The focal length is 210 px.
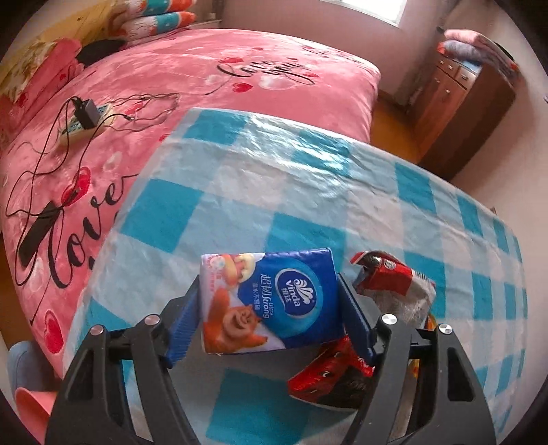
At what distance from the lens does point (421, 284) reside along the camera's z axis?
0.317ft

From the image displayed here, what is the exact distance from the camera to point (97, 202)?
0.815 feet

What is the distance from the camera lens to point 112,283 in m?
0.11

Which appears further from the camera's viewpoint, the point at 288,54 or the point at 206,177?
the point at 288,54

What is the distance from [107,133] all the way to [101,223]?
25.5 centimetres

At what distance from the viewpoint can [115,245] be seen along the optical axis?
0.13 m

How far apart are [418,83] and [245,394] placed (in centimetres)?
241.9

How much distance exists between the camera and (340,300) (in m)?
0.10

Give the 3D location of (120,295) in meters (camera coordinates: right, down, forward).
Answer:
(-0.103, 0.049, 0.110)

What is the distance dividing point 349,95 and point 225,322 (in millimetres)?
623

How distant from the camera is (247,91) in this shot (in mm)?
412

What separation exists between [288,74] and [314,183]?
51.0cm

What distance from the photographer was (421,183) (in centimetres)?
19.7

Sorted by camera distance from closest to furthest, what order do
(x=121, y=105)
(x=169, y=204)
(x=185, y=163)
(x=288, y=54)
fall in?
1. (x=169, y=204)
2. (x=185, y=163)
3. (x=121, y=105)
4. (x=288, y=54)

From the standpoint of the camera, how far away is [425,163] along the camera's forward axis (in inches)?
43.60

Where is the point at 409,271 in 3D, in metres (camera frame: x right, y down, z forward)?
(0.081, 0.028, 0.102)

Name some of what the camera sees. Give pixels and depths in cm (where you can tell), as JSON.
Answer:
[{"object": "blue-checked table", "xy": [274, 177], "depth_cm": 17.2}, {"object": "blue Vinda tissue pack", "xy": [271, 301], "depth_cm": 9.5}, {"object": "pink blanket", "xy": [191, 78], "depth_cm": 45.5}, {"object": "wooden cabinet", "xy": [458, 99]}]

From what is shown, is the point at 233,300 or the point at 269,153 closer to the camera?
the point at 233,300
